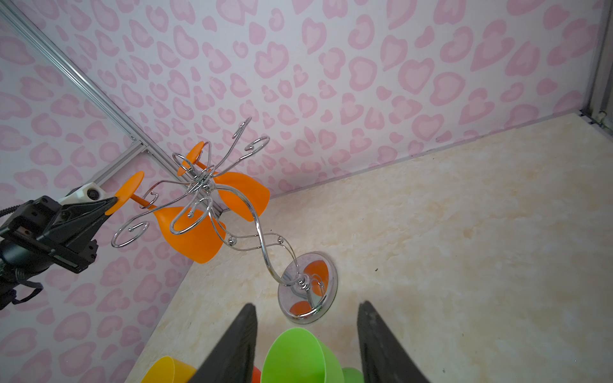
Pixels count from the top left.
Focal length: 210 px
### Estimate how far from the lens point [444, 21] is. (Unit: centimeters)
42.1cm.

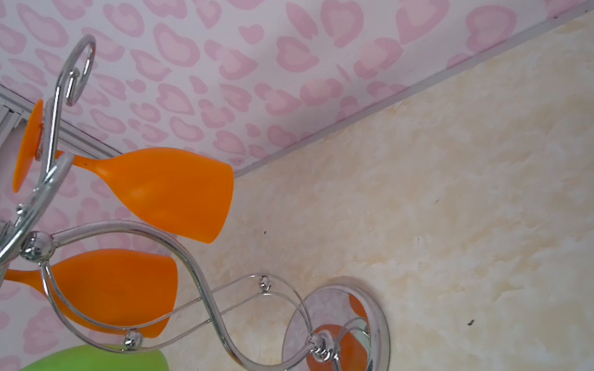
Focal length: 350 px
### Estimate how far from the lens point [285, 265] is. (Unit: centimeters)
53.0cm.

